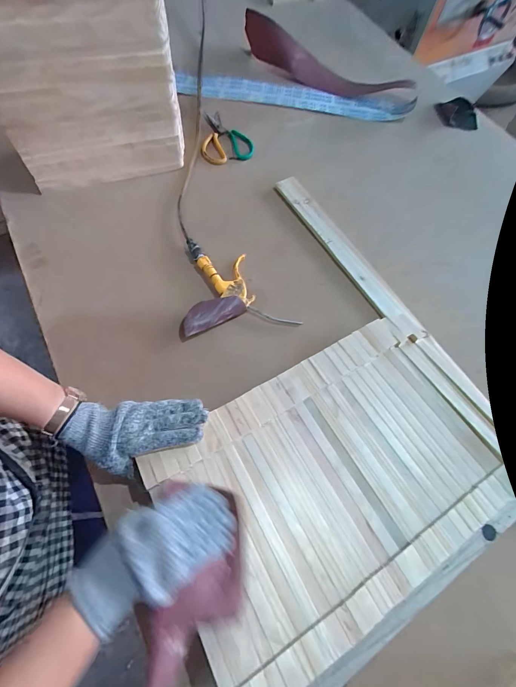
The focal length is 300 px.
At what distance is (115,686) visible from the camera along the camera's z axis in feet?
2.83

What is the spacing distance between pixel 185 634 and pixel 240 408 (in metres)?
0.25

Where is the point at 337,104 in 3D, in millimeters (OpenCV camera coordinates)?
(233, -702, 887)

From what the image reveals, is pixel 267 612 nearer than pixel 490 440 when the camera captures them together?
Yes

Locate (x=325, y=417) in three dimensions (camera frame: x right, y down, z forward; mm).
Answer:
(101, 110, 450)

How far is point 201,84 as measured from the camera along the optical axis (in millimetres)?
872

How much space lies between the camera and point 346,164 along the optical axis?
78.4cm

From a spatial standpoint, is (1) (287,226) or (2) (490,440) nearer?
(2) (490,440)

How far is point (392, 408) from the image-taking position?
1.517 feet

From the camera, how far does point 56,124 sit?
0.54 metres

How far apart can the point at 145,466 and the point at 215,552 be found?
0.14 metres

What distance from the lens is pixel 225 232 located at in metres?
0.64

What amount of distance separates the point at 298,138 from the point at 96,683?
162.3cm

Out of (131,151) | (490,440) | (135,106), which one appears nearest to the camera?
(490,440)

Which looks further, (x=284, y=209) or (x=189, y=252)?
(x=284, y=209)

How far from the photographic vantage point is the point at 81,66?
0.49m

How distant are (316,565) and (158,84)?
80.4 cm

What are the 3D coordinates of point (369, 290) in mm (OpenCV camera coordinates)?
(221, -105, 598)

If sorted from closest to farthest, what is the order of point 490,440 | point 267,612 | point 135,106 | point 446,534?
point 267,612 < point 446,534 < point 490,440 < point 135,106

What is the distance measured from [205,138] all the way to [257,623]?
93.5 centimetres

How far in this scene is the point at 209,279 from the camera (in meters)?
0.58

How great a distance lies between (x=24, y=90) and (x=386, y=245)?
0.71 meters

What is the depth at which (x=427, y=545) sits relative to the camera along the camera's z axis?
36.5 centimetres
